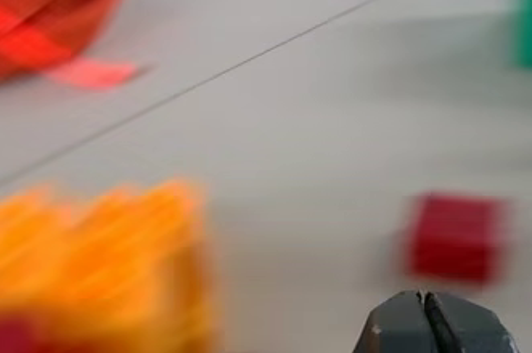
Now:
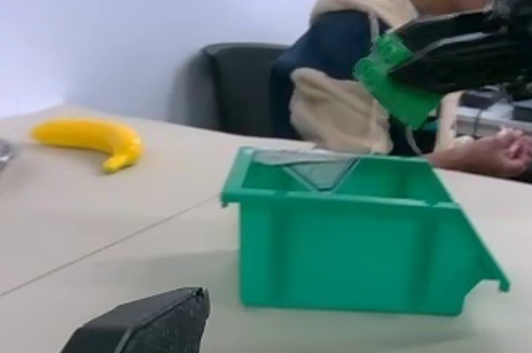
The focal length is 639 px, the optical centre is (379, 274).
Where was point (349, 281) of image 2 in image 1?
out of view
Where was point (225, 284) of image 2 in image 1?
[491, 47]
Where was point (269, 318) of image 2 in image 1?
out of view
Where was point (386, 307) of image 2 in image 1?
out of view
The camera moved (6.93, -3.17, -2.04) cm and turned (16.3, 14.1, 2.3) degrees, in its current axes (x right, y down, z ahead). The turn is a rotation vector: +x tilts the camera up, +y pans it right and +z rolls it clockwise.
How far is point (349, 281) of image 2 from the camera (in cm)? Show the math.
Same point in image 1: out of view, so can't triangulate
Estimated depth ≈ 38.7 cm
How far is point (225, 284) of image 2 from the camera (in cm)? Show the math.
Same point in image 1: (491, 47)
Lens distortion: small
Corrected for the turn = (491, 47) rotated by (-16.3, -14.1, -2.3) degrees = (325, 239)
Shift in x = 325 − 225 = 100 px
Pixels from centre = 325 − 379 = -54 px
Depth = (focal length × move right − pixels from centre × move ahead) / shift = (639 × 6.93 − (-54) × (-2.04)) / 100 = (4428.27 − 110.16) / 100 = 4318.11 / 100 = 43.2 cm
